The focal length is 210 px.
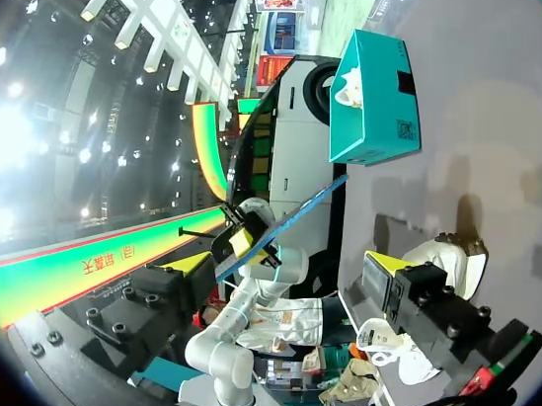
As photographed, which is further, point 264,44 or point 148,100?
point 264,44

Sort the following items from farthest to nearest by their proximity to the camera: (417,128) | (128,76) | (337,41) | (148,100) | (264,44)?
(264,44) → (148,100) → (128,76) → (337,41) → (417,128)

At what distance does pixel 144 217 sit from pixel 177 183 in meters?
1.860

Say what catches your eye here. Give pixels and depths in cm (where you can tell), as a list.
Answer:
- insole (290, 217)
- shoebox (373, 103): 34.8 cm

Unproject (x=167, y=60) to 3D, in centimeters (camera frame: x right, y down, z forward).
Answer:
(-365.9, -462.0, 522.3)

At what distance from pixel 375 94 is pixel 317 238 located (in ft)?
8.144

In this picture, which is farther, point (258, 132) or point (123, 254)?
point (123, 254)

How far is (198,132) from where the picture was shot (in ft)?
22.154

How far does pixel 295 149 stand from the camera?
103.19 inches

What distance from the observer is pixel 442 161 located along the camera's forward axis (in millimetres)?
278

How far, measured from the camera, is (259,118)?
104.84 inches

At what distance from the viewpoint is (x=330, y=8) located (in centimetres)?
348.2

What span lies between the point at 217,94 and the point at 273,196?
6218mm

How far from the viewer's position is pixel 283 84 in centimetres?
256.2

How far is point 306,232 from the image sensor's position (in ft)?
8.840

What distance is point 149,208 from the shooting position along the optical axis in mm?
5861

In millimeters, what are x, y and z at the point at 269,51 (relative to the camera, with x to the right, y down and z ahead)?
(-186, -5396, 6123)

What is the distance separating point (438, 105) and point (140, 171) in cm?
675.2
